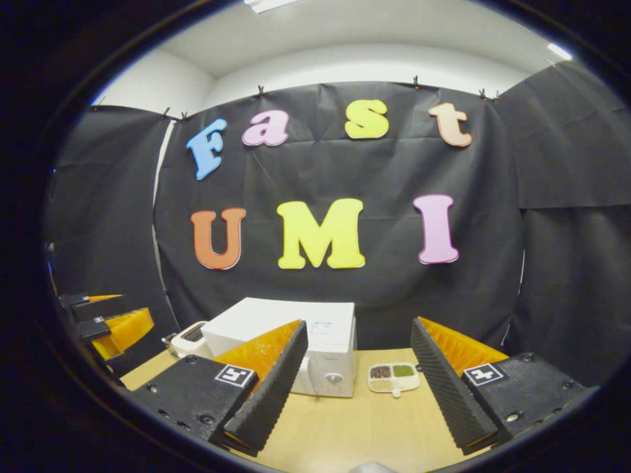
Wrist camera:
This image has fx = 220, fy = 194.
direct distance pixel column 336, row 121–the food tray seen at column 394, row 379:
115 cm
the food tray seen at column 394, row 379 z-depth:
46 cm
pixel column 269, row 135 to pixel column 405, row 297 straight line:
102 cm
d(pixel column 424, row 274, pixel column 500, row 200):
53 cm
pixel column 215, row 370 to pixel column 179, row 221 dist:
115 cm
depth to pixel column 424, row 274:
75 cm
pixel column 215, row 370 z-depth:
7 cm
